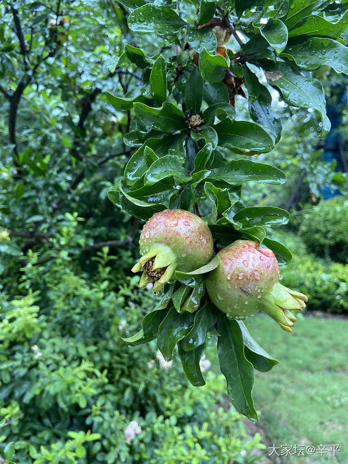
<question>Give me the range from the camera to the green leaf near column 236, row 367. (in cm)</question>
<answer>26.3 cm.</answer>
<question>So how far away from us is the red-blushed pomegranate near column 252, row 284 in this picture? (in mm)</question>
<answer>242 mm.</answer>
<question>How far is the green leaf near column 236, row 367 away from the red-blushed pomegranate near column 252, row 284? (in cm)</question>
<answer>6.4 cm.</answer>
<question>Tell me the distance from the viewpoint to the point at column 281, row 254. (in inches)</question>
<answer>11.1 in.</answer>
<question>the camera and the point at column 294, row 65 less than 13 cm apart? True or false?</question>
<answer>False.</answer>
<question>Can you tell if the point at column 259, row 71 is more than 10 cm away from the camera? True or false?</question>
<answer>True.</answer>
